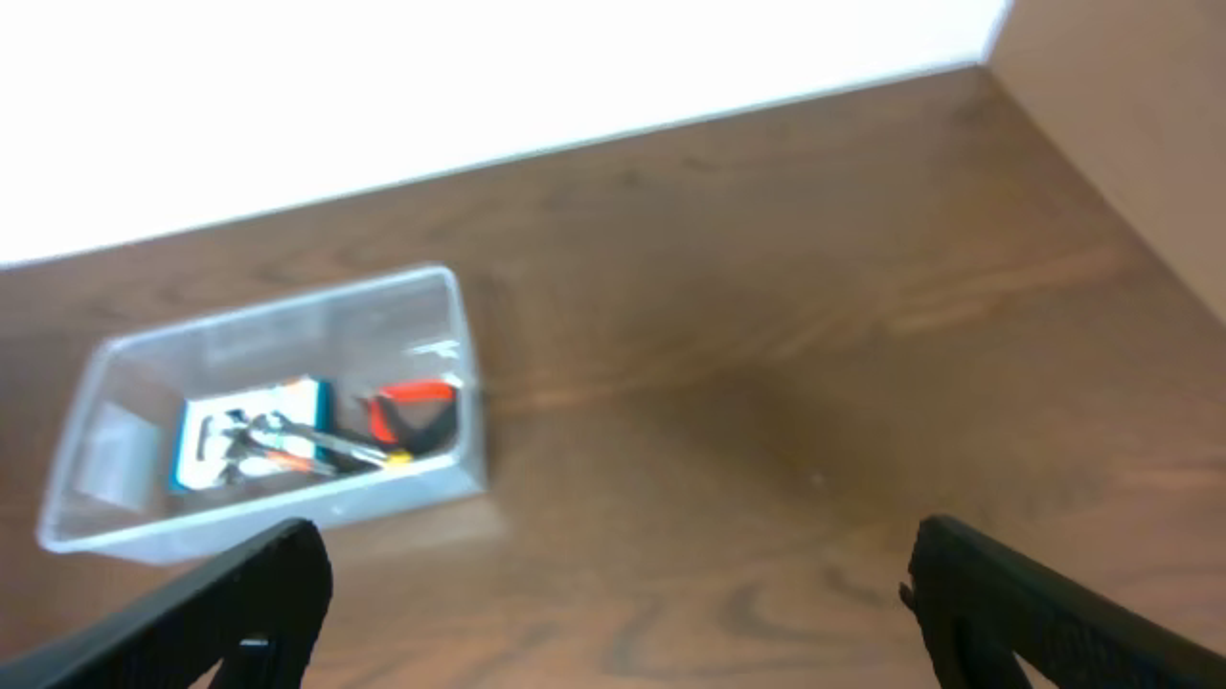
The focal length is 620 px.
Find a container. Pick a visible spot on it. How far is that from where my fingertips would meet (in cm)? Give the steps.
Where the fingertips would meet: at (605, 569), depth: about 9.5 cm
Container: at (368, 333), depth: about 59.9 cm
Ahead = object depth - fingertip depth = 59.9 - 9.5 = 50.4 cm
Right of the fingertips: about -23.0 cm
Down from the fingertips: about -4.2 cm
Distance = sqrt(ahead^2 + right^2 + down^2) = sqrt(50.4^2 + (-23.0)^2 + (-4.2)^2) = 55.6 cm
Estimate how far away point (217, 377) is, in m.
0.60
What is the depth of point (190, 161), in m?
0.67
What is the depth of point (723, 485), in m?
0.50
